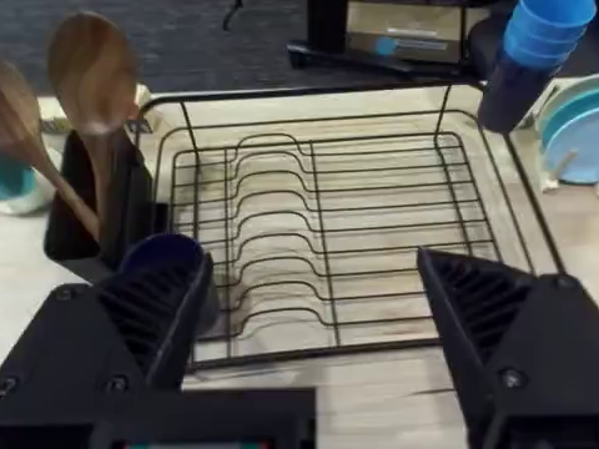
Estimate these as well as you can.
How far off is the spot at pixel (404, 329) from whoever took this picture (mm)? 482 mm
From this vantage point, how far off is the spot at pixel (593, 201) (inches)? 22.0 in
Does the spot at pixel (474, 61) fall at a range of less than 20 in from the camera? no
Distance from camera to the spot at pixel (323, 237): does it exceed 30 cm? yes
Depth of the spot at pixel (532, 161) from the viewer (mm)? 592 mm
